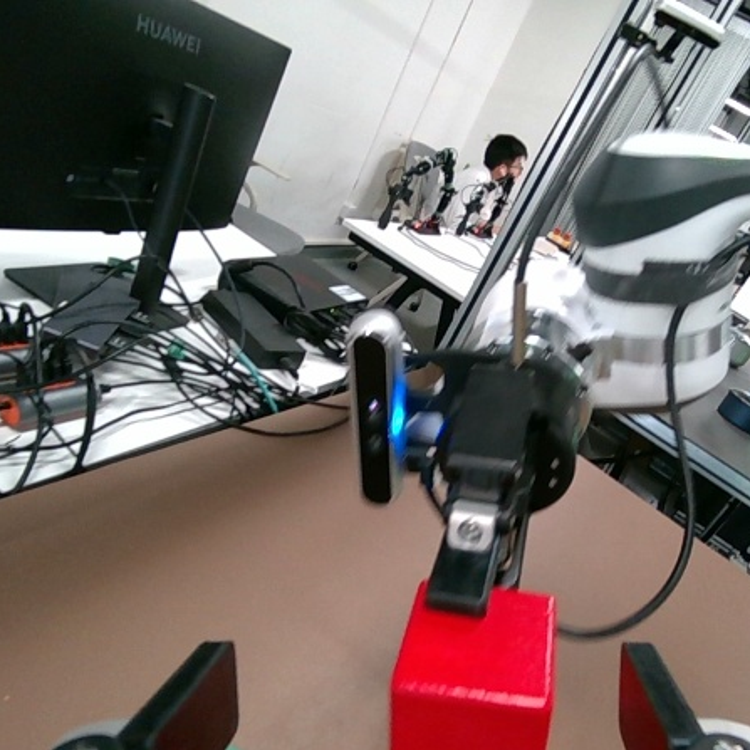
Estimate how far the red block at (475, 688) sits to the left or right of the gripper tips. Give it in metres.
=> right: 0.012 metres
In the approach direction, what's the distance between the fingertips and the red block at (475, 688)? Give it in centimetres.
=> 10.2 centimetres
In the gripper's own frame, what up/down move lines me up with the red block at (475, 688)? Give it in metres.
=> down: 0.064 metres
